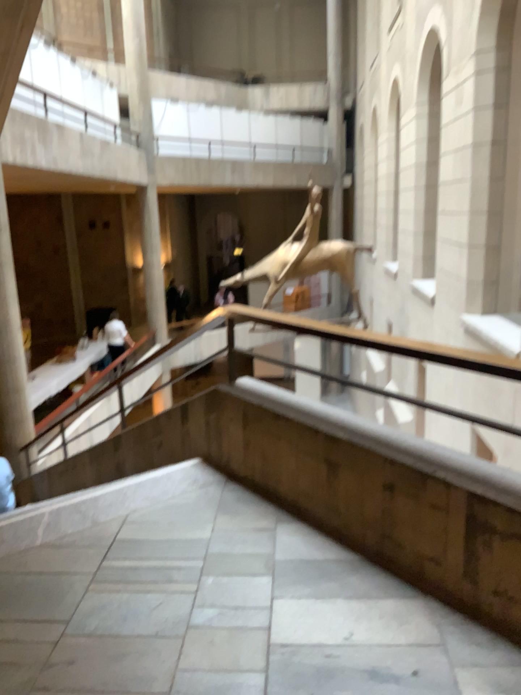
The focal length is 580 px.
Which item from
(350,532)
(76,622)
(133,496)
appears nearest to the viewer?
(76,622)

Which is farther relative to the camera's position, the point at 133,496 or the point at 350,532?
the point at 133,496

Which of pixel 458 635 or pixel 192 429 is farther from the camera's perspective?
pixel 192 429

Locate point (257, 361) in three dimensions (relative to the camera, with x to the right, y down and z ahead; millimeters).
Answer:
(-9, 118, 3248)

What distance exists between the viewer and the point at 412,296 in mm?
2342

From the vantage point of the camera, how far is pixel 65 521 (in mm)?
2785

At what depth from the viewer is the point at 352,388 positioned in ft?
8.72

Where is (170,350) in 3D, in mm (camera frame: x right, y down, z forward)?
(-602, 71, 3967)

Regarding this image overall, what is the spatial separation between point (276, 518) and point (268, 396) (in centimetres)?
62

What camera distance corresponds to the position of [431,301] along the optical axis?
224 cm

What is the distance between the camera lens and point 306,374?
2.95 m

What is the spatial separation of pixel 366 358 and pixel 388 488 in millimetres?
554

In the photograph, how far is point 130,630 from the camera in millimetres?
2062

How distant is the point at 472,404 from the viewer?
2164 millimetres

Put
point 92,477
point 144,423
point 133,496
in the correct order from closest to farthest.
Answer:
point 133,496
point 92,477
point 144,423

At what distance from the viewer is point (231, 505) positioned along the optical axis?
2.89 meters

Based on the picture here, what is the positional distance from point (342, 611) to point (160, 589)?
703mm

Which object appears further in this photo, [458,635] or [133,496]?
[133,496]

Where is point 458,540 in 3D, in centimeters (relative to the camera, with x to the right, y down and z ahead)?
(74, 74, 215)

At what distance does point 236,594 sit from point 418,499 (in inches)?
31.2

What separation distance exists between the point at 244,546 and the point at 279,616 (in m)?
0.46

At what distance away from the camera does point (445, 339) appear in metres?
2.16

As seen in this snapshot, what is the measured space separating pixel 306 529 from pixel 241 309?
1.25m
